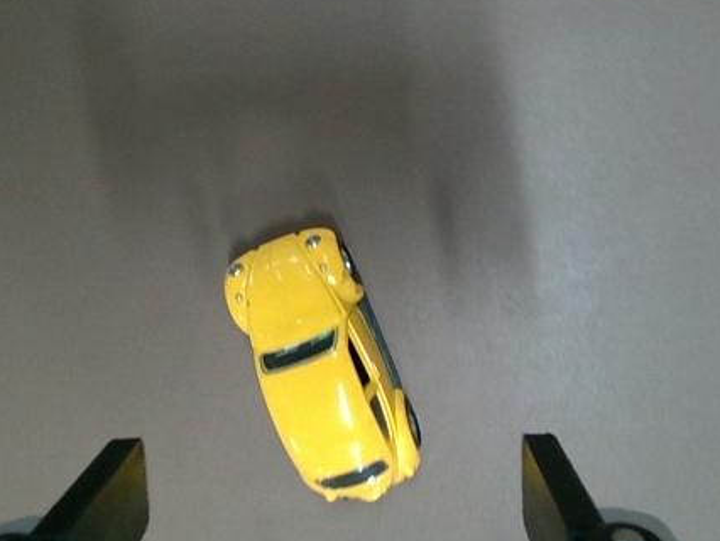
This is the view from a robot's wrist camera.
Input: Do you know how wide the yellow beetle car is?
A. 4.8 centimeters
B. 10.5 centimeters
C. 2.2 centimeters
D. 1.0 centimeters
Output: A.
Input: What distance is the yellow beetle car from the camera at?
A. 12.2 centimeters
B. 22.1 centimeters
Output: B.
Input: How long does the yellow beetle car measure from end to end?
A. 10.1 centimeters
B. 15.8 centimeters
Output: A.
